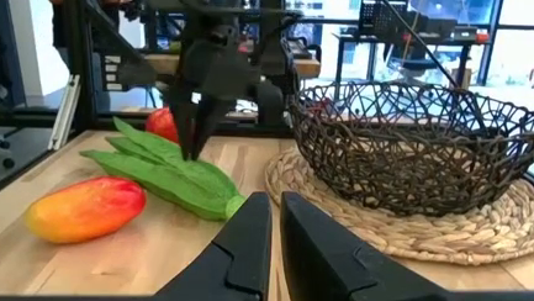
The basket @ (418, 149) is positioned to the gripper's right.
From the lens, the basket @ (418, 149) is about 41 cm away.
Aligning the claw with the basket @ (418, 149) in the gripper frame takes 16 cm right and 9 cm down.
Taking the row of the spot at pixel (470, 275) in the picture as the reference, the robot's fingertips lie above it.
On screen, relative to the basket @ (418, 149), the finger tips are lower.
